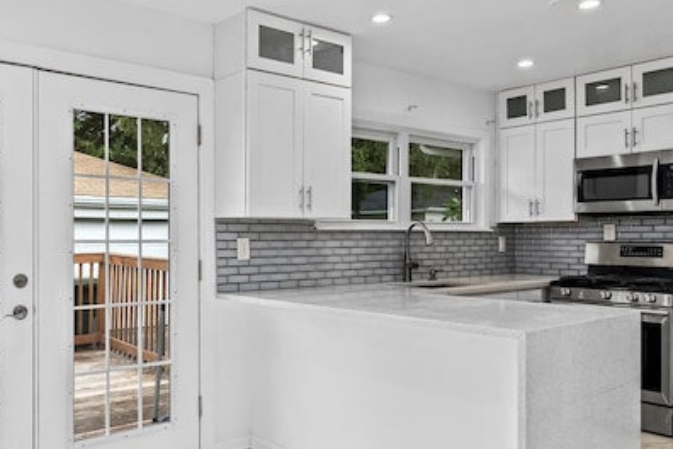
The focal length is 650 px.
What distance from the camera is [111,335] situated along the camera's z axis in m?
3.14

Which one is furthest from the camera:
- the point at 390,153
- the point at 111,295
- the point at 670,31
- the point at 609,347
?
the point at 390,153

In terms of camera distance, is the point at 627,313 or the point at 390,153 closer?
the point at 627,313

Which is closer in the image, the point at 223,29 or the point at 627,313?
the point at 627,313

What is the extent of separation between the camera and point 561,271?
217 inches

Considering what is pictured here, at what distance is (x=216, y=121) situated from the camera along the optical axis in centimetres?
354

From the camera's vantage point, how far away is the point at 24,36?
2.82 m

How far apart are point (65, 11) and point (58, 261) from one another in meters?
1.20

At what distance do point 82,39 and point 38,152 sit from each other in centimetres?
60

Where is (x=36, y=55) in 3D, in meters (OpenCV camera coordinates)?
(-1.38, -0.78, 2.84)

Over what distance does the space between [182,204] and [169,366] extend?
2.84ft

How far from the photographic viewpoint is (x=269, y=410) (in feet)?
11.9

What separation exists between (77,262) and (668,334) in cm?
356

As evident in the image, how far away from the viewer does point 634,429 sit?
2778 mm

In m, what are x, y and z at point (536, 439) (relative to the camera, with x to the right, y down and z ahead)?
(0.68, 0.74, 2.35)

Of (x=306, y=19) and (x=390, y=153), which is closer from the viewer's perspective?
(x=306, y=19)

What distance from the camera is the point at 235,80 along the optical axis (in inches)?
134

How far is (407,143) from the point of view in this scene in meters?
4.87

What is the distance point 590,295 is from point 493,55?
68.6 inches

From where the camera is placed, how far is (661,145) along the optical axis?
457 cm

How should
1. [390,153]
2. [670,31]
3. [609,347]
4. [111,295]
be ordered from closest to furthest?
1. [609,347]
2. [111,295]
3. [670,31]
4. [390,153]

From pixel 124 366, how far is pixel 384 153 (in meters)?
2.46

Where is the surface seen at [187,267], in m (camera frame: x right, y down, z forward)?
(-0.81, 0.23, 3.43)
